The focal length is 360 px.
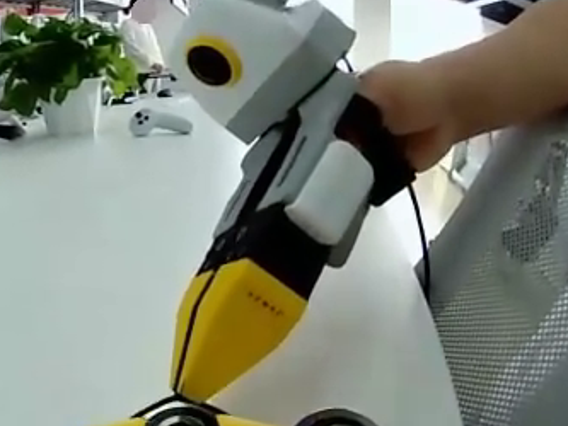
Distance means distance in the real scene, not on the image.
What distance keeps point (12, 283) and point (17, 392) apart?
10.7 centimetres

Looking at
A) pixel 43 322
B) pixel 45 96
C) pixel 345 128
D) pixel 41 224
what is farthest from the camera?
pixel 45 96

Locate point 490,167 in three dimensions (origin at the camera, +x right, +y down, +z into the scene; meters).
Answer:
(0.172, -0.041, 0.260)

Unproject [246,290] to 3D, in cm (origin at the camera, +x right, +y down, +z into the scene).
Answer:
(-1.1, 2.3, 10.5)

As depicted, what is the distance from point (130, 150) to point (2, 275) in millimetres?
385

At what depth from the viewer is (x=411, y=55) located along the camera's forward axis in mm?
5177

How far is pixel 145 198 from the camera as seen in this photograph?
0.362 m

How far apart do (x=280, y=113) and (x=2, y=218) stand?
0.313 m

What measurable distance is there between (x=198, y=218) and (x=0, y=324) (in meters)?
0.197

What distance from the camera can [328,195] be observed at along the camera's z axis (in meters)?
0.114

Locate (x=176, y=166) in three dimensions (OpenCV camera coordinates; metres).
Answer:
(-0.147, -0.067, 0.483)

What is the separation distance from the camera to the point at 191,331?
11.8 centimetres

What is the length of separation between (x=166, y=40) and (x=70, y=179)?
5536 mm

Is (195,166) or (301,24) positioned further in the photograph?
(195,166)

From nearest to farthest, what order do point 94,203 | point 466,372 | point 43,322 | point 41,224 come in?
point 43,322 → point 466,372 → point 41,224 → point 94,203

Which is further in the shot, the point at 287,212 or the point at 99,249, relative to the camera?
the point at 99,249

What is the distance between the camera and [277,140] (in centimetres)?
16.6

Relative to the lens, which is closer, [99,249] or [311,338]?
[311,338]

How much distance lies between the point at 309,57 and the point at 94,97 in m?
0.727

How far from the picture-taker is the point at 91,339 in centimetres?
16.6

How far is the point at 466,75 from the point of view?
183 mm

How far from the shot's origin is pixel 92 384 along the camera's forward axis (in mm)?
139

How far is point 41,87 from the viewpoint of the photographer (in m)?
0.597
